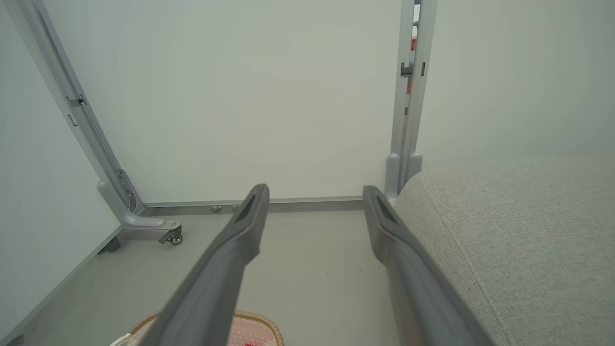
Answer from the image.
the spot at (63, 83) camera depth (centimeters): 61.4
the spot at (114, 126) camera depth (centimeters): 72.4
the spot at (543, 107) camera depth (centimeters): 60.8
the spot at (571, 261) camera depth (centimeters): 22.2
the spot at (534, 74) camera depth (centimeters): 57.3
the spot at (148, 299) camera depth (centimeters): 60.7
